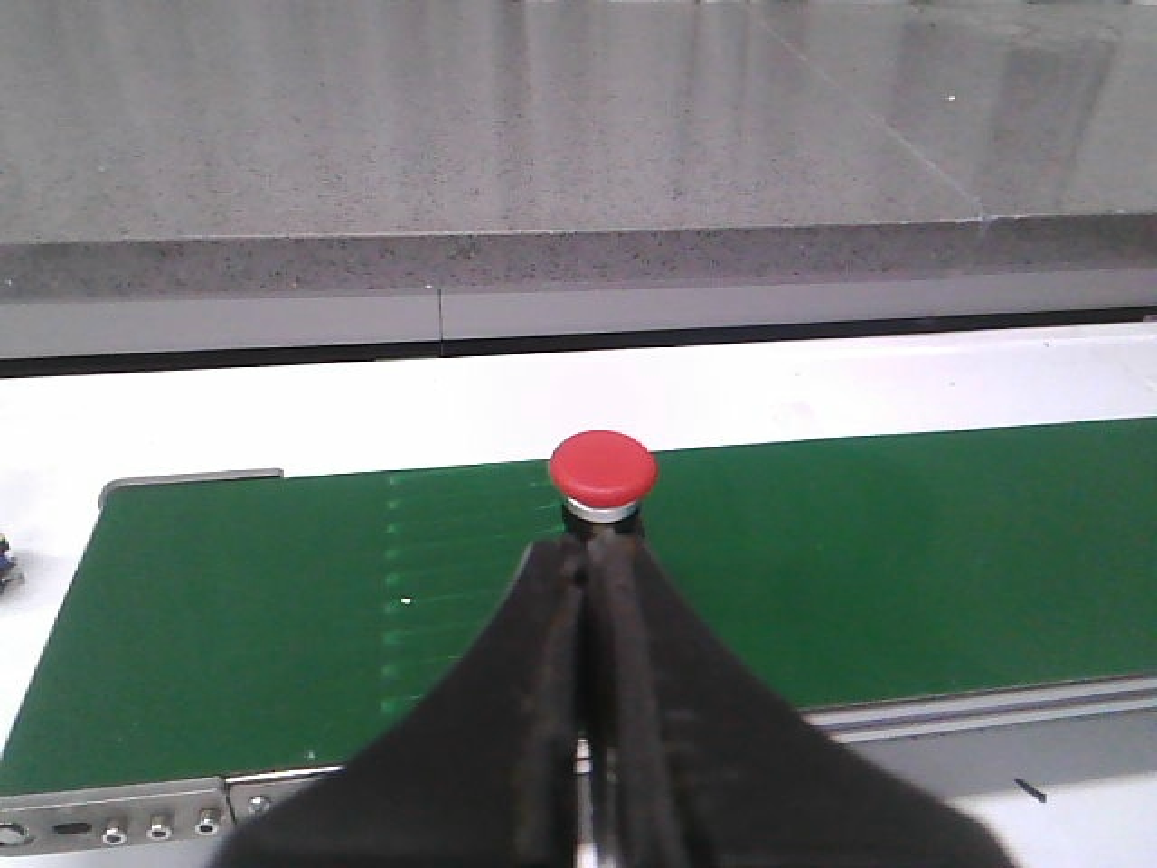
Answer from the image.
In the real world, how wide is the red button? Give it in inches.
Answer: approximately 1.7 inches
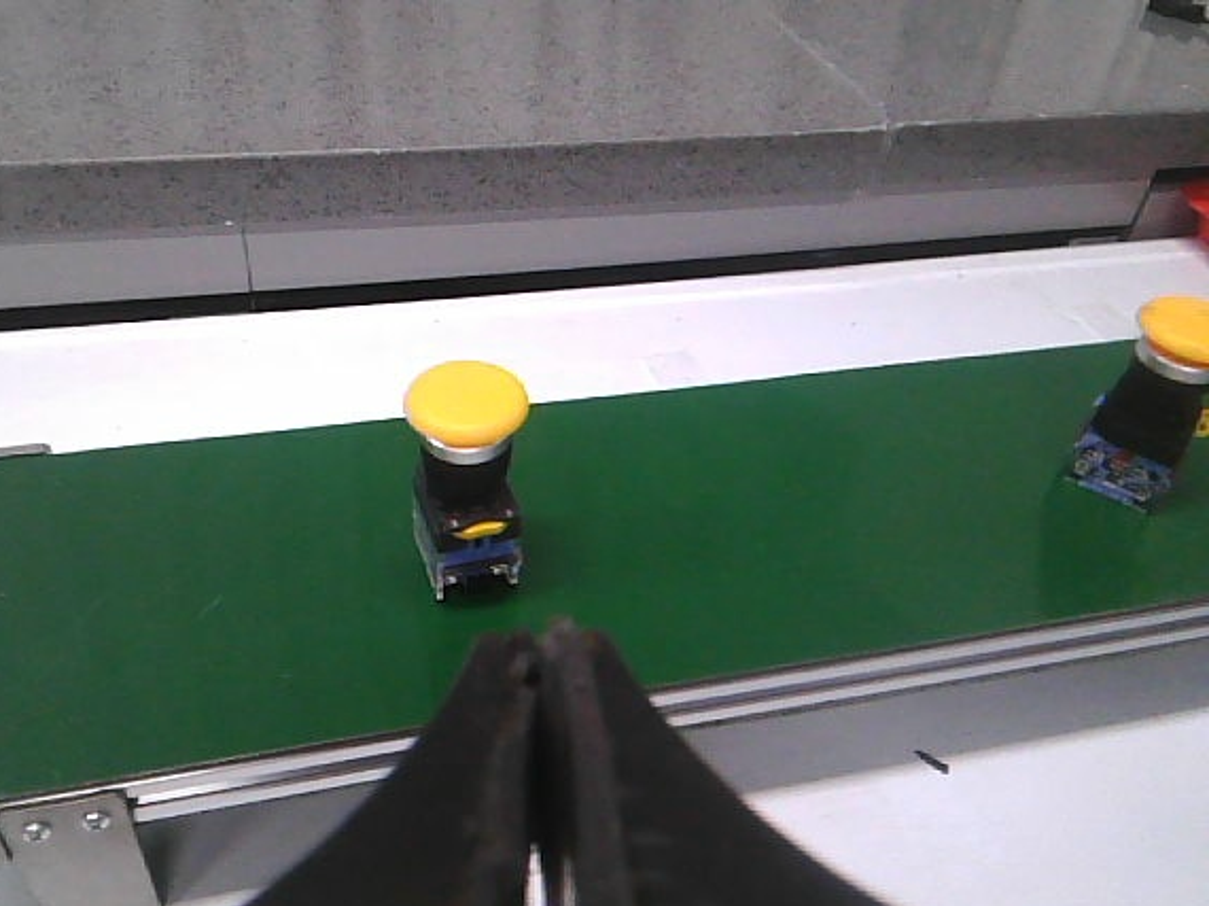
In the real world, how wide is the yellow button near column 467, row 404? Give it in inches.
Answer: approximately 1.4 inches
